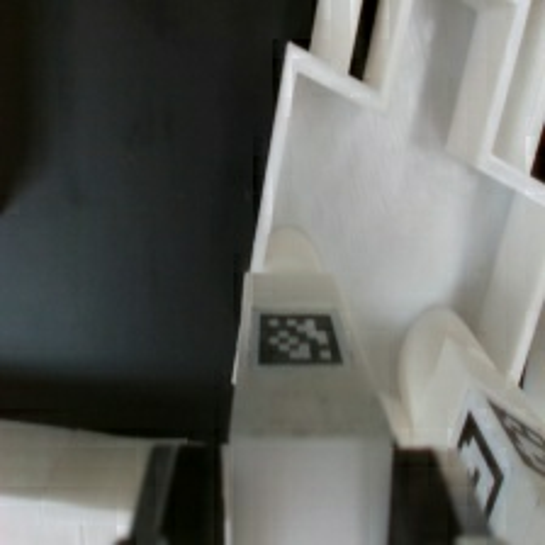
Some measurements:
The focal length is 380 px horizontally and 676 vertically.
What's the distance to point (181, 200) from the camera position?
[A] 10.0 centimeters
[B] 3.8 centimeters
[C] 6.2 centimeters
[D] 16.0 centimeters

[D] 16.0 centimeters

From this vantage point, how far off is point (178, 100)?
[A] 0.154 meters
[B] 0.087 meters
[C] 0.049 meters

[A] 0.154 meters

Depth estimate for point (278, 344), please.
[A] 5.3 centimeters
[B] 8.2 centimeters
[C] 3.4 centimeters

[B] 8.2 centimeters

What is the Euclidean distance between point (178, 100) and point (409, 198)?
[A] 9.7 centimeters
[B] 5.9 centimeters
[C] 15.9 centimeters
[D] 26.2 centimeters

[A] 9.7 centimeters

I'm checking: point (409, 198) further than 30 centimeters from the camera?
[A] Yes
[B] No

[B] No

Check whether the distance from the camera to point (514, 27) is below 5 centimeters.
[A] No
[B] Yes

[A] No

